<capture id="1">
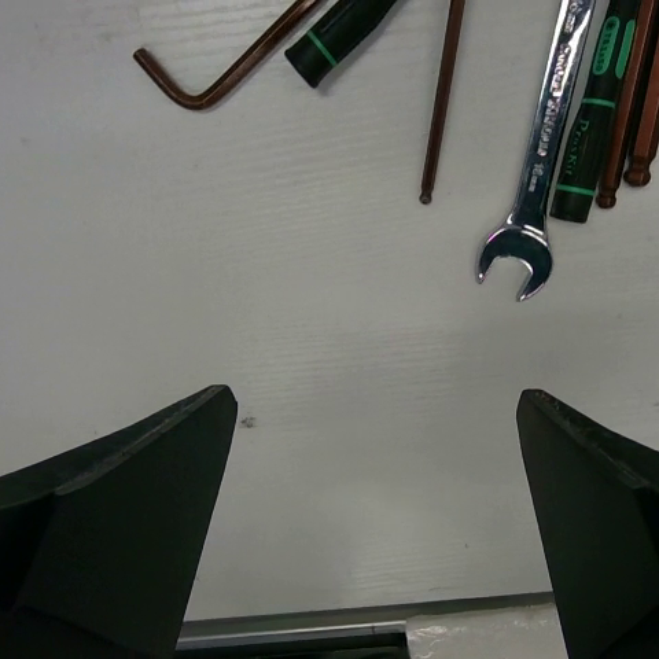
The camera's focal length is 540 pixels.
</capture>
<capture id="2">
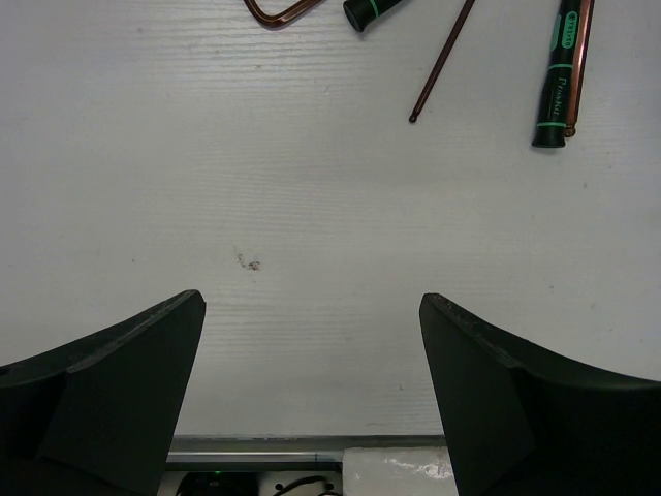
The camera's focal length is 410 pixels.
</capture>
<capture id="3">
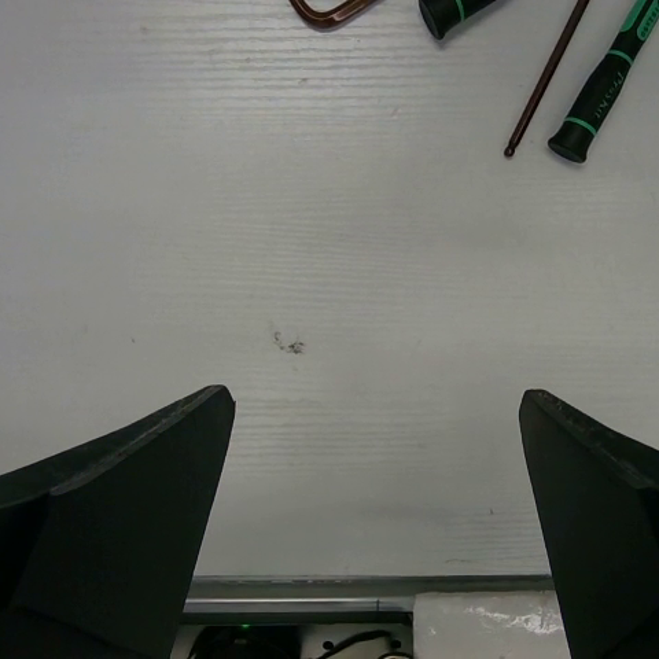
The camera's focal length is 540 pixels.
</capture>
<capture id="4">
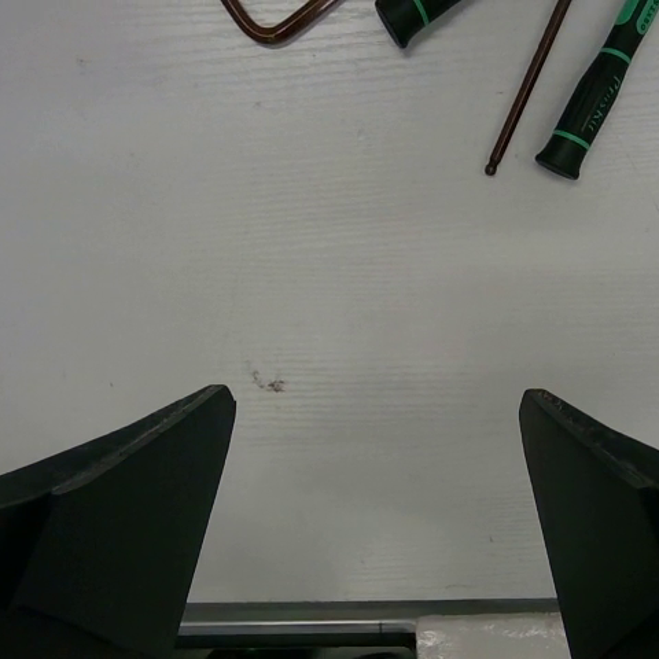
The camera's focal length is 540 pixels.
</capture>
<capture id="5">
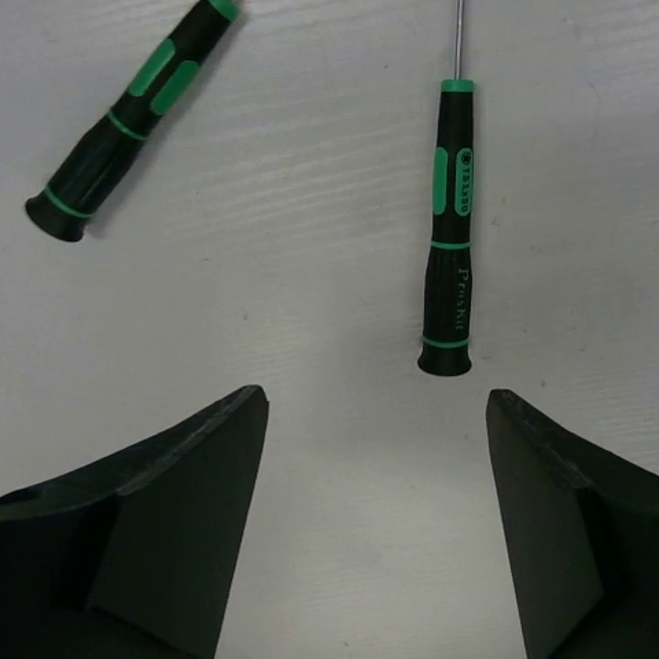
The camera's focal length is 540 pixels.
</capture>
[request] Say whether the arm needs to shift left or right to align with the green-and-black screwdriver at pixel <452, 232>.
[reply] right
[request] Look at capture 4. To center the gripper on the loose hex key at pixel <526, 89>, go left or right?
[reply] right
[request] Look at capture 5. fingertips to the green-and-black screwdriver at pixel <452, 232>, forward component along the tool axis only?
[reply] about 5.6 centimetres
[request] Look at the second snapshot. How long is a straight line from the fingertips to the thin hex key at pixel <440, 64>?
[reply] about 18.6 centimetres
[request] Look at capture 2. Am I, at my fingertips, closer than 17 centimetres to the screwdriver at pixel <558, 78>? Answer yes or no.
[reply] no
